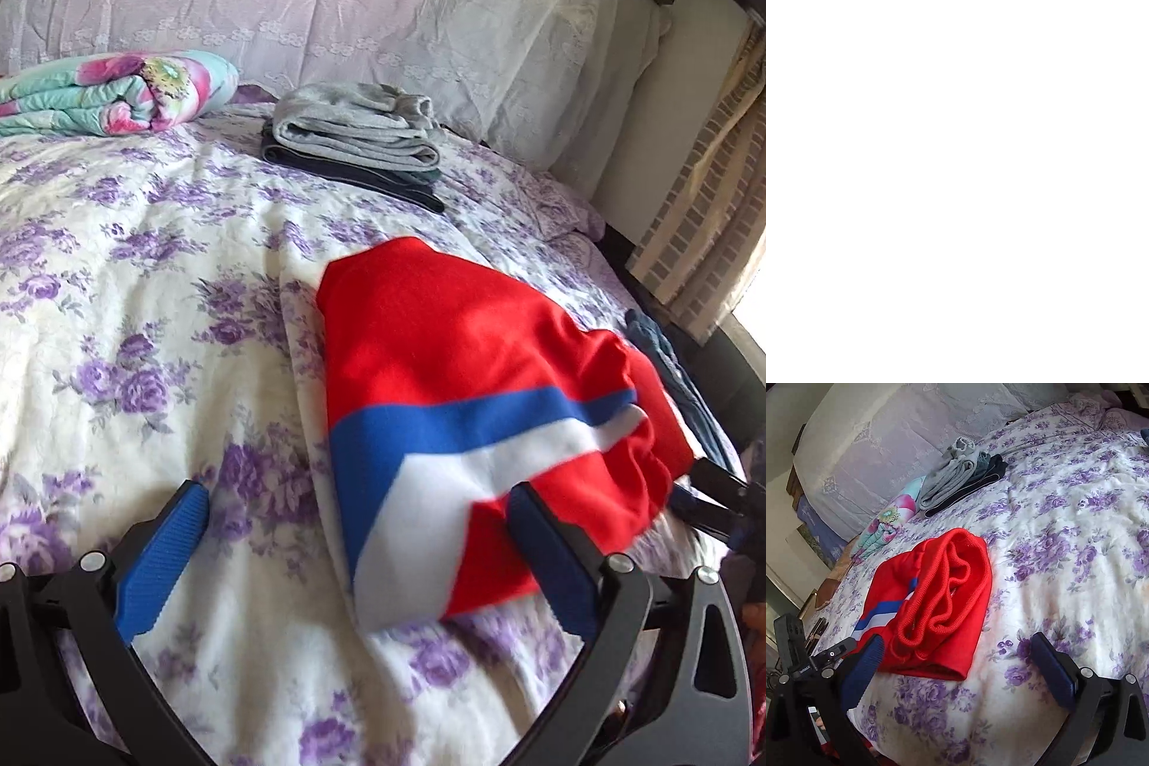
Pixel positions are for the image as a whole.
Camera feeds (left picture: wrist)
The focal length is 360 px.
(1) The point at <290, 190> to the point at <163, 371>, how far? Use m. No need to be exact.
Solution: 0.28 m
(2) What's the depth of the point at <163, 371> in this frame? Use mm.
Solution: 122 mm
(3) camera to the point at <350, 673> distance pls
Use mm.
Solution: 73 mm
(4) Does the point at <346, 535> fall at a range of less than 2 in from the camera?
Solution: No
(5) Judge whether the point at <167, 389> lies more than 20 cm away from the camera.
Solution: No
